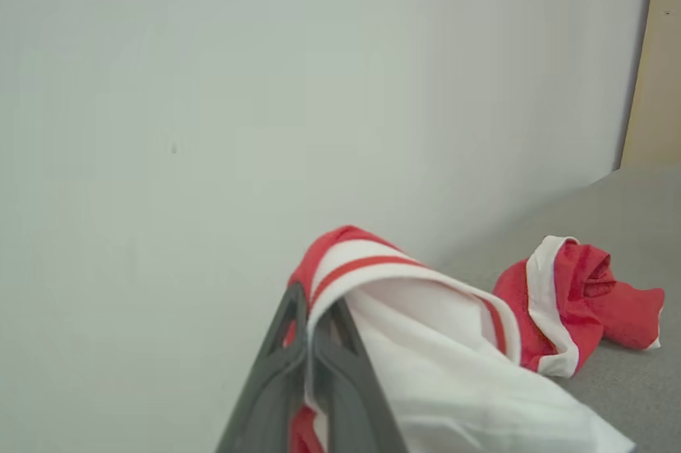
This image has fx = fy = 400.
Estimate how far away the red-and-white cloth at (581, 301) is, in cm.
39.3
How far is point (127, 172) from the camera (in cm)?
44.3
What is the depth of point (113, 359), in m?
0.493
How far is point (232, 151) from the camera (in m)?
0.516
